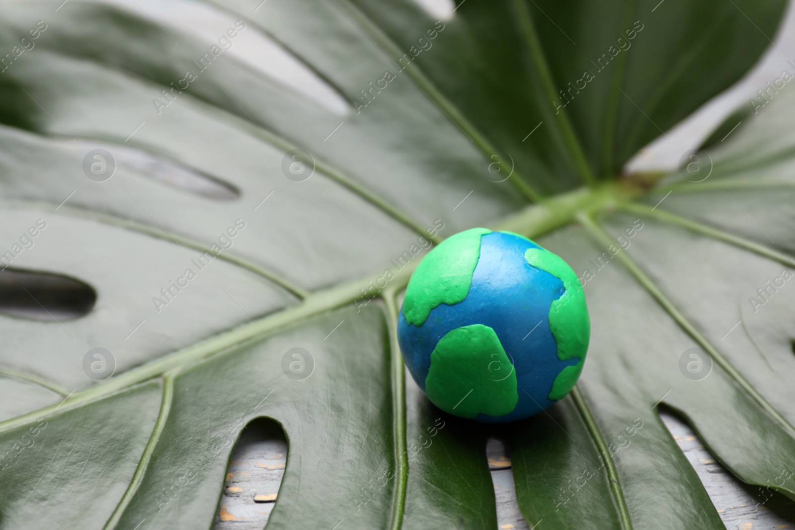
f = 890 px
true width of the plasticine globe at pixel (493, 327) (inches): 1.6
